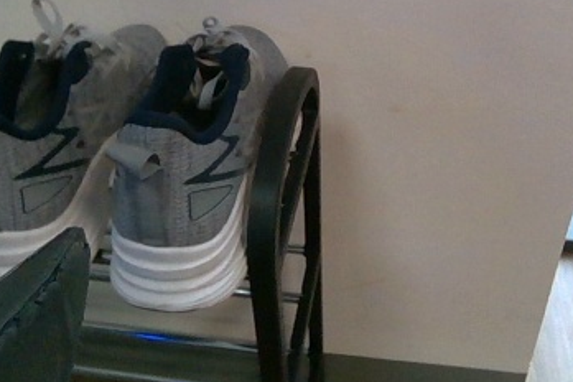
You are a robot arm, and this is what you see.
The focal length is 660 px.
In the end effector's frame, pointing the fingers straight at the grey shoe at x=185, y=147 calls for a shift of 3.0 inches left and 5.1 inches down.
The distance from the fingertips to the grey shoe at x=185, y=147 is 10.5 inches.
